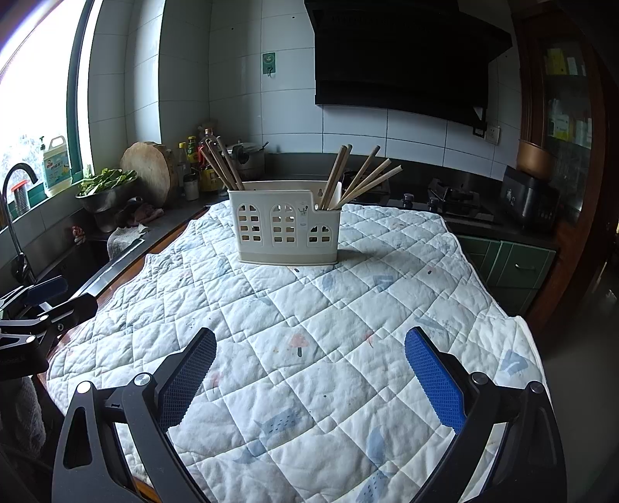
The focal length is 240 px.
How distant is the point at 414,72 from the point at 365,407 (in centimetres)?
125.4

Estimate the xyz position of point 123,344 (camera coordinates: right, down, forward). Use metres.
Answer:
(-0.278, 0.121, 0.262)

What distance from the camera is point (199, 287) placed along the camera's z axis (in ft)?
1.262

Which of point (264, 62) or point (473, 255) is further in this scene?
point (264, 62)

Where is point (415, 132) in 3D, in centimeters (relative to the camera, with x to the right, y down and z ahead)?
(54.5, -66.6, 99.6)

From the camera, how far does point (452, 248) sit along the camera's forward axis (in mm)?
491

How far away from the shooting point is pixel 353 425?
19.5cm

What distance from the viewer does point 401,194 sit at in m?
0.944

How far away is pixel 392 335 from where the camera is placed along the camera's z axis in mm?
298

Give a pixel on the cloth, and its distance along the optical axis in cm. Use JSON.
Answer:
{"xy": [310, 329], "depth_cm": 31.1}

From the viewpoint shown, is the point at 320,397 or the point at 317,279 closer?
the point at 320,397

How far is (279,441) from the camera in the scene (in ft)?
0.595

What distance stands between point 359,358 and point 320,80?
3.771 ft

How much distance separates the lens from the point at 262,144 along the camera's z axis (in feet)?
3.842

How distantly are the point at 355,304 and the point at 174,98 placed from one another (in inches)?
46.04

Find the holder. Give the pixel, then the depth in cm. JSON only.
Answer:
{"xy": [286, 224], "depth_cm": 39.9}

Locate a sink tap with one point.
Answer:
[9,216]

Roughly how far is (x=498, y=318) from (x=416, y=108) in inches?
41.02

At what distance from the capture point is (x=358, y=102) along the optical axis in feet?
3.023

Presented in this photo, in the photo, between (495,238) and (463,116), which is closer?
(495,238)
